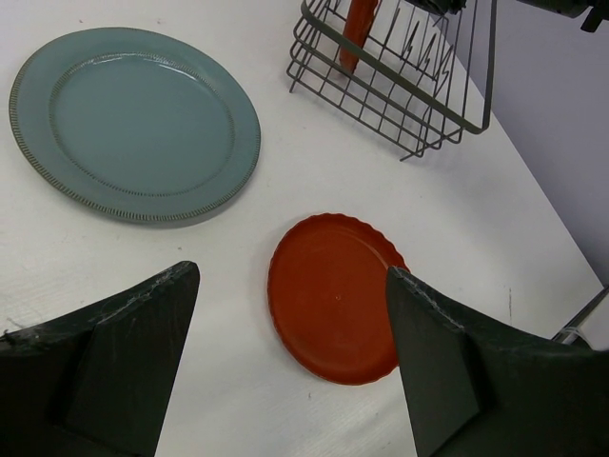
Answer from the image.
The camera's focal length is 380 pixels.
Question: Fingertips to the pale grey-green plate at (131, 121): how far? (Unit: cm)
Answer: 29.0 centimeters

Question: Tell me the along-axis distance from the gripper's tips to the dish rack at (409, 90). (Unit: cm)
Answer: 29.4 centimeters

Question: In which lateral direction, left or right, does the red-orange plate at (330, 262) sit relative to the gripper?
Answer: right

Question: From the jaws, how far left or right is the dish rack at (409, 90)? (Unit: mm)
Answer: right 118 millimeters

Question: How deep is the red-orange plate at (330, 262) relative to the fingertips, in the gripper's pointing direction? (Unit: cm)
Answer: 14.6 centimeters

